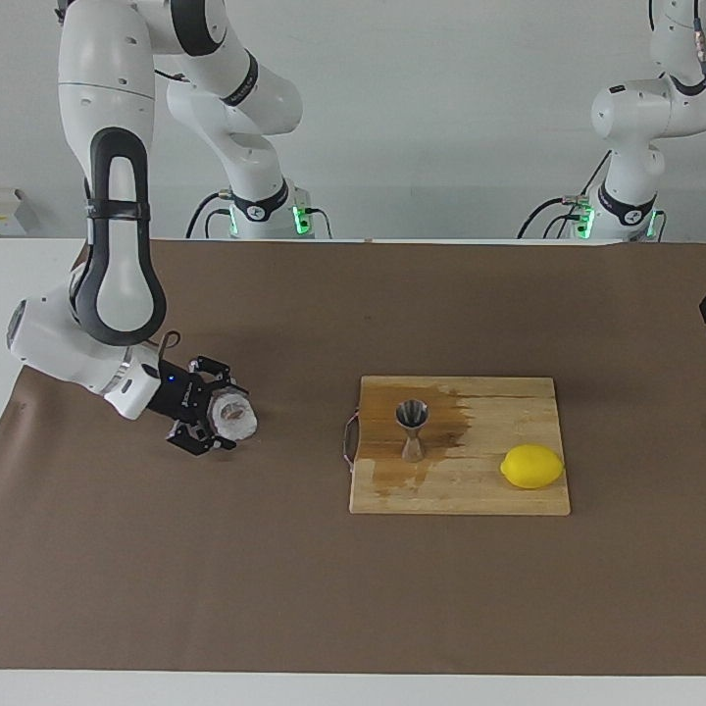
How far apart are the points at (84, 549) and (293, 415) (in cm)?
35.1
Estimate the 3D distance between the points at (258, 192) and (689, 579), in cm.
106.5
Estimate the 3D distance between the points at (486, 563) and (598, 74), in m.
1.349
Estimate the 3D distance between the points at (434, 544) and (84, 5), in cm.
81.8
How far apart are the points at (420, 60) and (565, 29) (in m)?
0.377
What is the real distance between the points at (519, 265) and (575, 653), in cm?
71.2
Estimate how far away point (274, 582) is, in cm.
84.2
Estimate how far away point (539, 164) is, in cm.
185.1
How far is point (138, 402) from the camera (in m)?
0.800
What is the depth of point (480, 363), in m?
1.071
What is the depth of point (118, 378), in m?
0.814
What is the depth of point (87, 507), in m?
0.904
